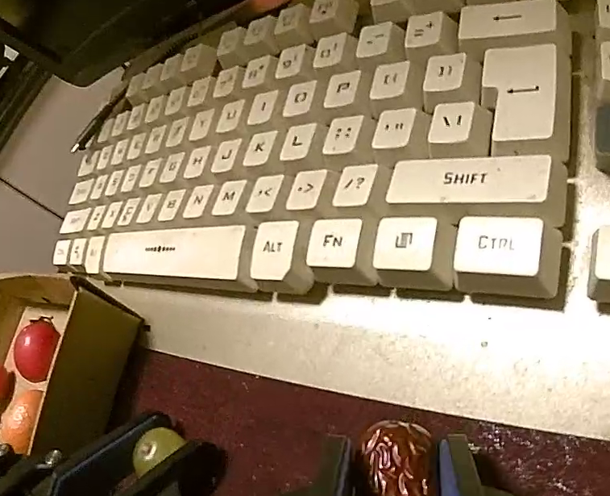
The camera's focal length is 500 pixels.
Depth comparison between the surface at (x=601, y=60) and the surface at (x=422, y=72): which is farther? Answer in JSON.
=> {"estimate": "surface at (x=422, y=72)"}
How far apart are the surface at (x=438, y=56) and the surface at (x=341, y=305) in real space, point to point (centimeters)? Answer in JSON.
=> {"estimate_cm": 8.4}
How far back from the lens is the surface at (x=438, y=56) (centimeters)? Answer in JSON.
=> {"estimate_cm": 14.3}
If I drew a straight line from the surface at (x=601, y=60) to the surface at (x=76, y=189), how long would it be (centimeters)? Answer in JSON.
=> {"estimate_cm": 28.3}
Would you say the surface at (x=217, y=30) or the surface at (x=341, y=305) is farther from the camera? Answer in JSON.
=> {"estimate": "surface at (x=217, y=30)"}
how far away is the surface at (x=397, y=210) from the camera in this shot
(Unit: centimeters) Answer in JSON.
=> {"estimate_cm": 13.6}
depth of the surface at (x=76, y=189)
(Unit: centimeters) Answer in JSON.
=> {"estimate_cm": 28.8}
